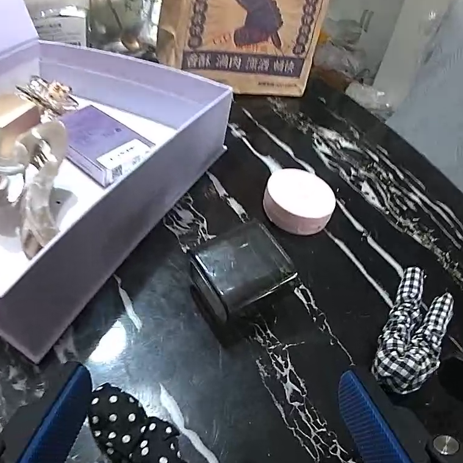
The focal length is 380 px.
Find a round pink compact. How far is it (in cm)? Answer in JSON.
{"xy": [299, 202], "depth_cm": 24.3}
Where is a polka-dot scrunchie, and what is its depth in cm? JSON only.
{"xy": [140, 444], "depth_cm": 14.1}
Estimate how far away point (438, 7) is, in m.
1.091
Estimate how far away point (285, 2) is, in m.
0.293
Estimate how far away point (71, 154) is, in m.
0.257
